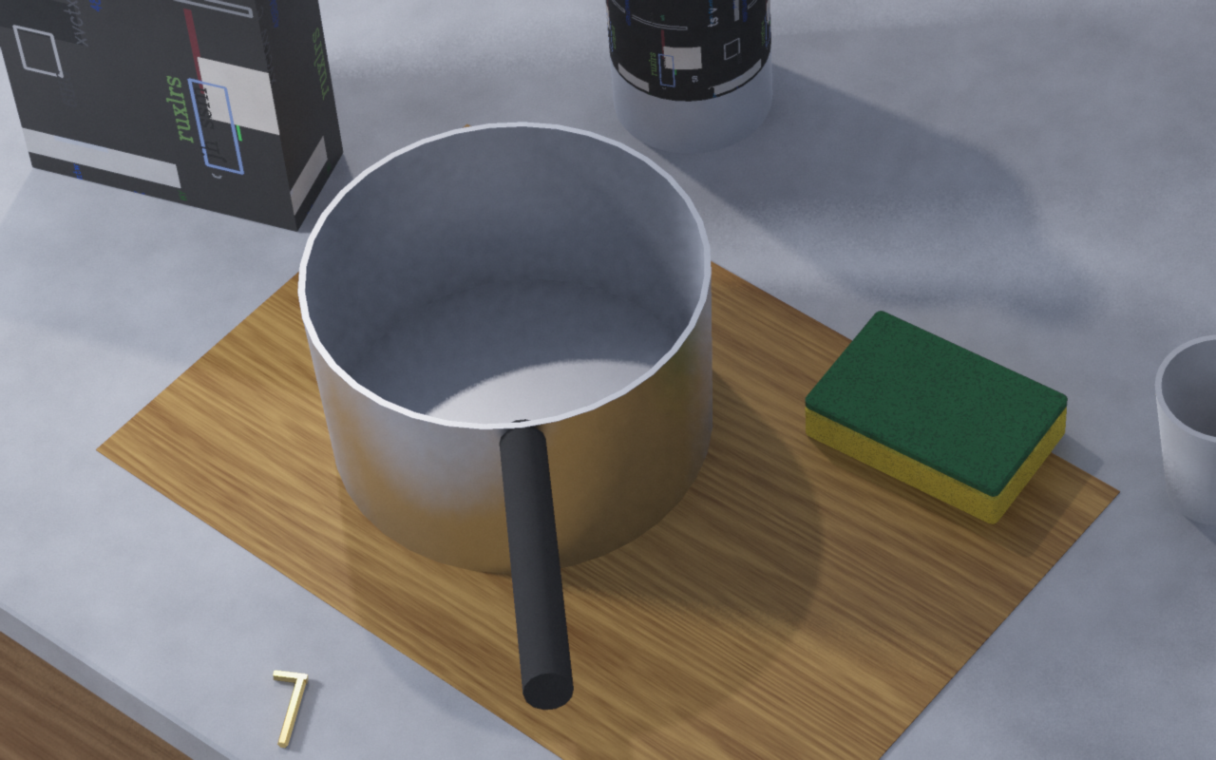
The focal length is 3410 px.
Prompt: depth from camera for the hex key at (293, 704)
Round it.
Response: about 5 ft

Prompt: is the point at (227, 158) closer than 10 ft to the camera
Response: yes

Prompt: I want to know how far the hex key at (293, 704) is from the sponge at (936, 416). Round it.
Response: about 1 ft

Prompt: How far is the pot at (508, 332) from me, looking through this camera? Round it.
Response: about 6 ft

